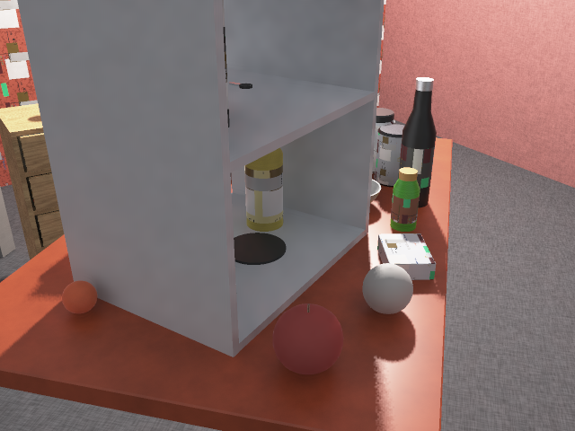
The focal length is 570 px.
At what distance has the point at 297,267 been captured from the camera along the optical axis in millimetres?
839

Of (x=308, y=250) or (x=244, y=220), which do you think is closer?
(x=308, y=250)

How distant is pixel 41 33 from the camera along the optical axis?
64.5 centimetres

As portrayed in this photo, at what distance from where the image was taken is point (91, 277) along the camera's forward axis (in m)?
0.78

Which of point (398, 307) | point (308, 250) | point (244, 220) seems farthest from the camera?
point (244, 220)

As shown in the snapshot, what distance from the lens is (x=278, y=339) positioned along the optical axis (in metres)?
0.63

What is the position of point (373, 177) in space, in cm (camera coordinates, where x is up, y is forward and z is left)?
(7.9, 117.6, -17.8)

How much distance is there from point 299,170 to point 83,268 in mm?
380

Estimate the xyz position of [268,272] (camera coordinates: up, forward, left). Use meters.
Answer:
(-0.082, 0.826, 0.028)

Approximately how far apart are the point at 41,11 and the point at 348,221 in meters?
0.54

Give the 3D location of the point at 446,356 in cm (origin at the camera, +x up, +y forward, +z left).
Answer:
(-51.0, 202.8, -57.1)

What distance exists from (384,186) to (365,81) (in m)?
0.33

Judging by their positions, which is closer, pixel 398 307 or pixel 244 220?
pixel 398 307

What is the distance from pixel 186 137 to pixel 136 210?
137 millimetres

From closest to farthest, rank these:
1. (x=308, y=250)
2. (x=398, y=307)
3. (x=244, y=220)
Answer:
(x=398, y=307)
(x=308, y=250)
(x=244, y=220)

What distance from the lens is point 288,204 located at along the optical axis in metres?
1.01

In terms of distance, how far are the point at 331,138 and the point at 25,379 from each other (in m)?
0.54

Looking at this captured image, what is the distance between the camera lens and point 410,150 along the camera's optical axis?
3.282 ft

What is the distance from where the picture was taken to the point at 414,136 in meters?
0.98

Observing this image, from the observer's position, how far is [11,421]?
1.79 meters

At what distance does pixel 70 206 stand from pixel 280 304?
11.73 inches

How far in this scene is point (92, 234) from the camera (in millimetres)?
741
